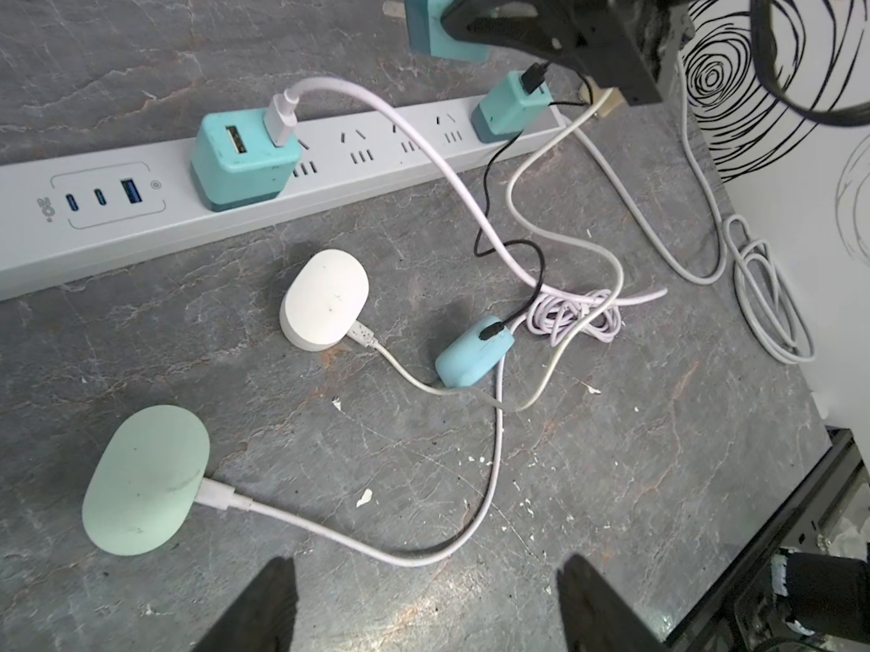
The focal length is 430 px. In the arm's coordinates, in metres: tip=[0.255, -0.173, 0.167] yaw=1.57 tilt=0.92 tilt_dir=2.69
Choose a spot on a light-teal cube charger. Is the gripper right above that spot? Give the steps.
Light-teal cube charger: at (469, 359)
Going straight down, the gripper lands at: (276, 520)
Offset right in the picture ≈ 0.101 m
Offset up in the picture ≈ 0.085 m
Picture right, in the arm's axes = (cos(yaw), sin(yaw)) = (cos(1.57), sin(1.57)) = (0.001, 1.000)
Picture up, in the arm's axes = (-sin(yaw), cos(yaw)) = (-1.000, 0.001)
Move = offset right · picture right + offset up · picture up = 0.101 · (0.001, 1.000) + 0.085 · (-1.000, 0.001) = (-0.085, 0.101) m
Target = tip + move = (0.255, -0.173) + (-0.085, 0.101) = (0.170, -0.072) m
Distance to move = √((-0.085)² + 0.101²) = 0.132 m
Lined up (within 0.02 m)? 0.132 ≥ 0.02, so no
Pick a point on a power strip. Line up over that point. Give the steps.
Power strip: at (38, 223)
Going straight down, the gripper lands at: (276, 520)
Offset right in the picture ≈ -0.118 m
Offset up in the picture ≈ 0.117 m
Picture right, in the arm's axes = (cos(yaw), sin(yaw)) = (cos(1.57), sin(1.57)) = (0.001, 1.000)
Picture up, in the arm's axes = (-sin(yaw), cos(yaw)) = (-1.000, 0.001)
Move = offset right · picture right + offset up · picture up = -0.118 · (0.001, 1.000) + 0.117 · (-1.000, 0.001) = (-0.117, -0.118) m
Target = tip + move = (0.255, -0.173) + (-0.117, -0.118) = (0.138, -0.291) m
Distance to move = √((-0.117)² + (-0.118)²) = 0.166 m
Already lined up (within 0.02 m)? 0.166 ≥ 0.02, so no
